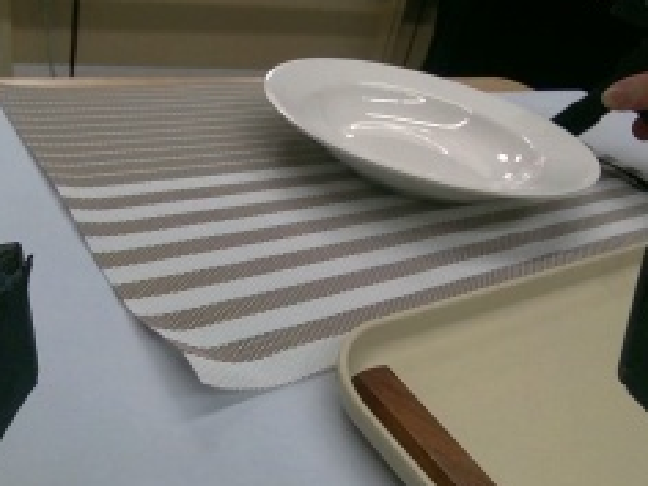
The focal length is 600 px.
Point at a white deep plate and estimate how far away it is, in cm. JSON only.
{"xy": [443, 141], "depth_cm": 43.1}
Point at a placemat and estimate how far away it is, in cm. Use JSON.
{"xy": [262, 251], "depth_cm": 27.7}
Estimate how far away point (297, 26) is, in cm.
180.4
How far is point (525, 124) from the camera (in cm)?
41.9
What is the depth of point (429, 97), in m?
0.451
